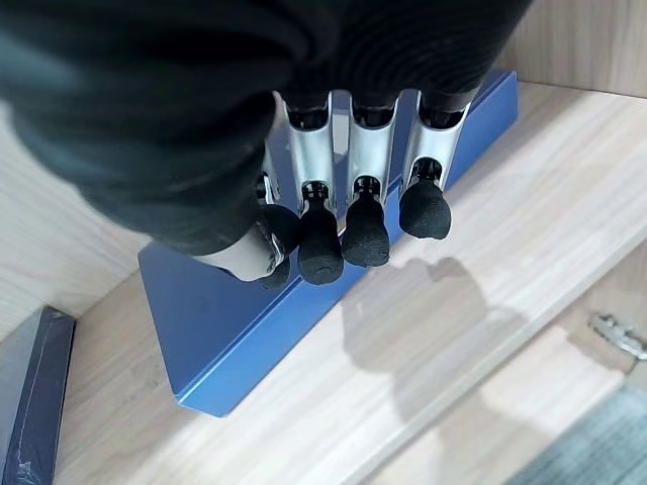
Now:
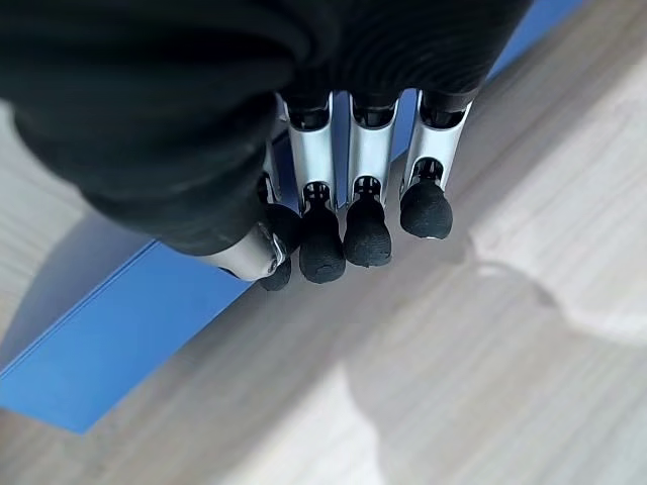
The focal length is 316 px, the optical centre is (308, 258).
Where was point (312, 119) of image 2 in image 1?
on the gripper
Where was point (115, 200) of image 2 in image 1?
on the gripper
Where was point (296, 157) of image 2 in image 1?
on the gripper
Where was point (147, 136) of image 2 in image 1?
on the gripper
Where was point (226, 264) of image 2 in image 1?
on the gripper
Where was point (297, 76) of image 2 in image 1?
on the gripper
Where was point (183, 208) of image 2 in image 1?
on the gripper
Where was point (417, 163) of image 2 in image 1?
on the gripper
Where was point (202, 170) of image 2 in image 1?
on the gripper
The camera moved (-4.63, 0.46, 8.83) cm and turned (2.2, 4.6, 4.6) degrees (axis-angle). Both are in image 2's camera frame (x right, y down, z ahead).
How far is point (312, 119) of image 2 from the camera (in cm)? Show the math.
Same point in image 1: it moves with the camera, so can't triangulate
Depth by eye ≈ 10.6 cm
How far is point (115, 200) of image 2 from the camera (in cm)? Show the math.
Same point in image 1: it moves with the camera, so can't triangulate
Depth by eye ≈ 5.2 cm
